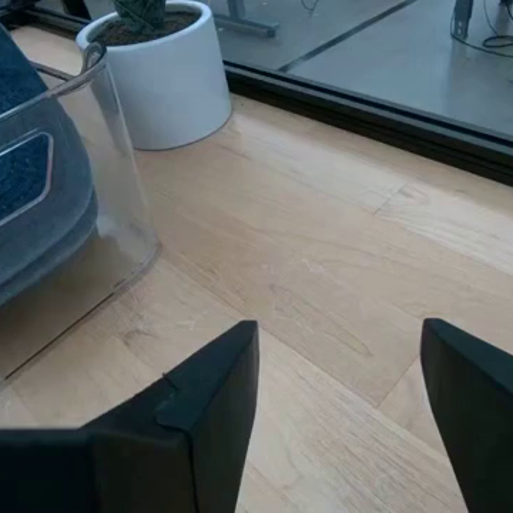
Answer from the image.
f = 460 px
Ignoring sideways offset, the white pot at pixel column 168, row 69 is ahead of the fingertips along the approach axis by 231 mm.
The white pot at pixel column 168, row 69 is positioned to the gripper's left.
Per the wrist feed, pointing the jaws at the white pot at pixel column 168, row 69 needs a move up.
